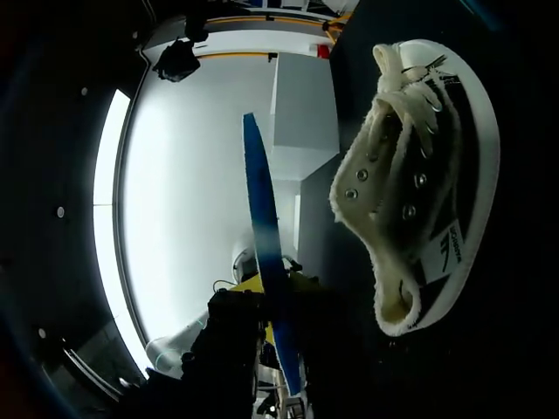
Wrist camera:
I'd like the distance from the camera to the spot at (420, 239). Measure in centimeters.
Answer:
7.6cm
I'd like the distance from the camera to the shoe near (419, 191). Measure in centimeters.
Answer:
7.4cm
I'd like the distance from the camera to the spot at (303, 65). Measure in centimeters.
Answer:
36.1cm
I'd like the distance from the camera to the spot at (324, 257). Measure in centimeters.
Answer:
44.0cm
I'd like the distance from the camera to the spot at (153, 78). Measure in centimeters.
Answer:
144.2cm
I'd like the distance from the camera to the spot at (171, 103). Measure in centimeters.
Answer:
148.9cm
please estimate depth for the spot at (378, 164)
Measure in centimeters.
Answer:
12.9cm
